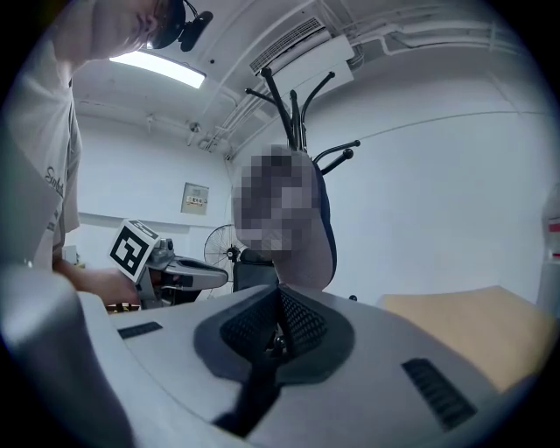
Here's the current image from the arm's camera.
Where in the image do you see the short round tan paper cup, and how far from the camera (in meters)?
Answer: can't see any short round tan paper cup
What depth would a depth sensor at the camera report for the spot at pixel x=188, y=209? Use meters. Leave out the unit.
Answer: 2.07
What is the Euclidean distance between the spot at pixel x=205, y=217 and the spot at pixel x=371, y=255? Use meters. Leave out the unit.
Answer: 2.57
rack visible?
Answer: yes
